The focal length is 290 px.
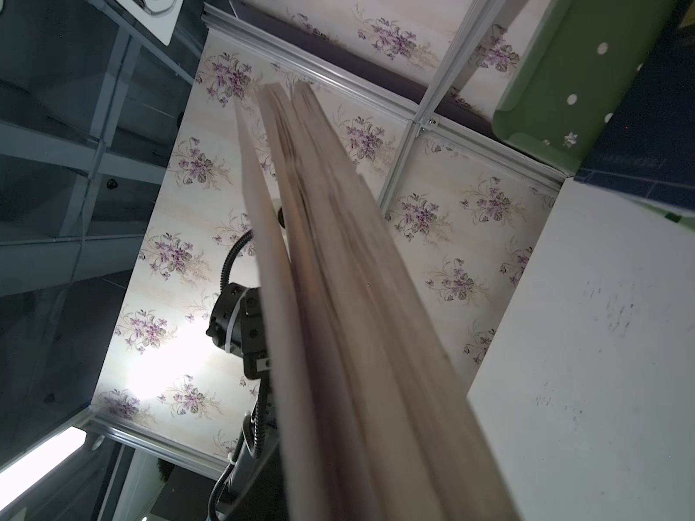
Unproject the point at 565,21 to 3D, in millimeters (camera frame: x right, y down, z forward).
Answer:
(138, -142, 180)

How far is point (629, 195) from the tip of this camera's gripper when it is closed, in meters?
0.187

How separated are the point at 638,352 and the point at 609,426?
0.104 metres

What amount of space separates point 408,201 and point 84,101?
2.647m

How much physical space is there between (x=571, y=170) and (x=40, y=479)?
106.3 centimetres

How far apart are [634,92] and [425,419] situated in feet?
0.768

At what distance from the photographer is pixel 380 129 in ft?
2.446

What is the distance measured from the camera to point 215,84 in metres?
0.745

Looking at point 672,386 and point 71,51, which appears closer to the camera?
point 672,386

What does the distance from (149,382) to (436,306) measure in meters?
0.824

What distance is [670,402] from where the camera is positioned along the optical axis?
336mm

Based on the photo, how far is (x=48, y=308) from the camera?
240.0 cm

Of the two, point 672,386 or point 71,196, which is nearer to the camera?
point 672,386

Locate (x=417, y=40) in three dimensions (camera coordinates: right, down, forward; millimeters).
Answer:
(140, -412, 576)

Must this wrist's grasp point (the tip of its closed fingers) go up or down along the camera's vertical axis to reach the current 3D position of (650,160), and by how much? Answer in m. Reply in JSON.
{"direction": "up", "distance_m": 0.100}

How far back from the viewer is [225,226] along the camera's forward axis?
31.09 inches

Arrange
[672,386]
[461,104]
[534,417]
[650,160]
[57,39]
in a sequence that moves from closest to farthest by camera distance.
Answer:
[650,160] → [672,386] → [534,417] → [461,104] → [57,39]

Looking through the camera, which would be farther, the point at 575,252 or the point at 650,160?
the point at 575,252

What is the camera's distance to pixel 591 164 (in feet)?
0.628

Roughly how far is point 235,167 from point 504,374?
0.801 m

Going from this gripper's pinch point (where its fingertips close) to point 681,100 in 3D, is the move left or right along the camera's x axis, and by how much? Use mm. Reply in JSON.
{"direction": "right", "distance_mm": 168}

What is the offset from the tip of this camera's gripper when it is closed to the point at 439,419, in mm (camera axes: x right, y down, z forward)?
(20, -14, -24)

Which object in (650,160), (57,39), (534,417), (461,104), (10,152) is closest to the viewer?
(650,160)

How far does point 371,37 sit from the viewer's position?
0.632 metres

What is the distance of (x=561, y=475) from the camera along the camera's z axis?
43.2 centimetres

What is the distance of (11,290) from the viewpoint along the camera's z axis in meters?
1.984

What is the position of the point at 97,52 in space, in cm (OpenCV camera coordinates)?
(-176.4, -137.6, 212.1)
